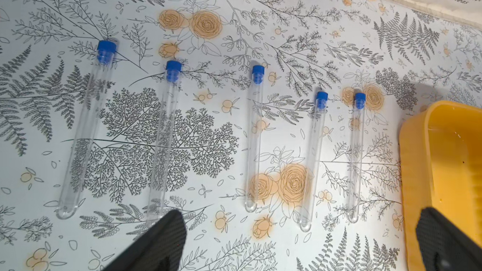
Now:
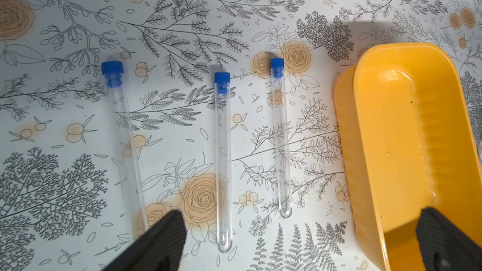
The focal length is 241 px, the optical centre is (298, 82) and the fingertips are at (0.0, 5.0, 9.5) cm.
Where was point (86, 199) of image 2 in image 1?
[223, 154]
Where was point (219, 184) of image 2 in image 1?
[307, 176]
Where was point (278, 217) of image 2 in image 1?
[345, 222]
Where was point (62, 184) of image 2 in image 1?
[212, 138]
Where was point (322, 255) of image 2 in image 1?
out of view
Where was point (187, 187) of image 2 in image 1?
[285, 170]
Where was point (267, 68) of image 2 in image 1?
[351, 99]
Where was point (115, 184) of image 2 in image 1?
[242, 149]
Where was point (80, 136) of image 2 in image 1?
[229, 109]
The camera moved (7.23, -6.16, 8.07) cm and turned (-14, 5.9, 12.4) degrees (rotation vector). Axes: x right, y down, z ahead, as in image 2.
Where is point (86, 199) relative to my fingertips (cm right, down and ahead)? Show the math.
In image 1: (223, 154)
Lens distortion: small
Corrected for the turn = (223, 154) rotated by (14, -5.9, -12.4) degrees = (210, 111)
Disparity in x = 210 - 86 = 124 px
Pixels from centre = 210 - 298 = -88 px
Depth = (focal length * move right - pixels from centre * move ahead) / disparity = (241 * 7.23 - (-88) * 8.07) / 124 = (1742.43 - (-710.16)) / 124 = 2452.59 / 124 = 19.8 cm
Right of the camera ~ -17.5 cm
Down from the camera ~ 9.1 cm
From the fingertips = (right, down, depth) - fingertips = (-17.5, 9.1, 19.8) - (0.0, 5.0, 9.5) = (-17.5, 4.1, 10.3) cm
Between the fingers? no
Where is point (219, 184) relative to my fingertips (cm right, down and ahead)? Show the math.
In image 1: (307, 176)
Lens distortion: small
Corrected for the turn = (307, 176) rotated by (14, -5.9, -12.4) degrees = (295, 112)
Disparity in x = 295 - 219 = 76 px
Pixels from centre = 295 - 298 = -3 px
Depth = (focal length * move right - pixels from centre * move ahead) / disparity = (241 * 7.23 - (-3) * 8.07) / 76 = (1742.43 - (-24.21)) / 76 = 1766.64 / 76 = 23.2 cm
Right of the camera ~ -7.6 cm
Down from the camera ~ 9.2 cm
From the fingertips = (right, down, depth) - fingertips = (-7.6, 9.2, 23.2) - (0.0, 5.0, 9.5) = (-7.6, 4.2, 13.7) cm
Between the fingers? no
